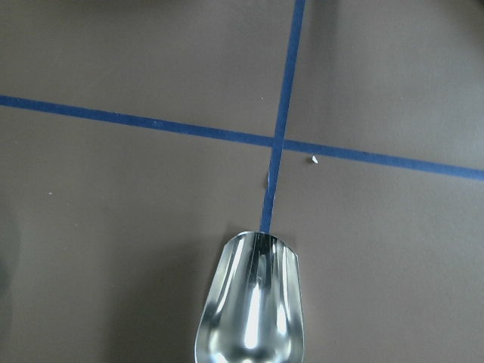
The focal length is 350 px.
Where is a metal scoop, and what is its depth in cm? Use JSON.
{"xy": [251, 323], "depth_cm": 32.1}
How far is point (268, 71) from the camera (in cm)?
34.4
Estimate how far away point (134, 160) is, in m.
0.344
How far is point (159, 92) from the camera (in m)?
0.344
